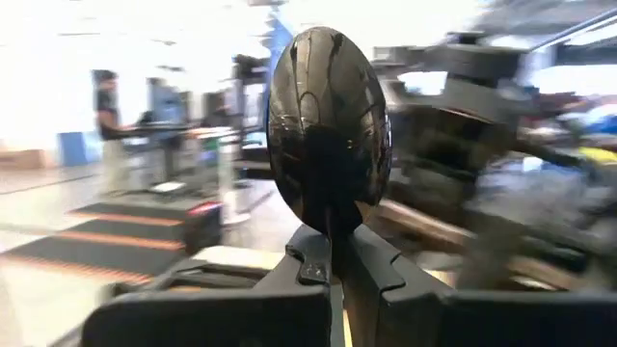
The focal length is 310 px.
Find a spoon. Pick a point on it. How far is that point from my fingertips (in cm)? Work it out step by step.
Where the fingertips would meet: at (340, 231), depth ≈ 11.0 cm
Spoon: at (328, 130), depth ≈ 8.3 cm
Forward = object depth - fingertip depth = 8.3 - 11.0 = -2.7 cm
Right of the fingertips ≈ -0.6 cm
Down from the fingertips ≈ -3.1 cm
Straight-line distance = √(forward² + right² + down²) = √((-2.7)² + (-0.6)² + (-3.1)²) = 4.2 cm
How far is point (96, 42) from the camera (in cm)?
437.5
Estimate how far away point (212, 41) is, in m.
4.469
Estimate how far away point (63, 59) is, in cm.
429.7
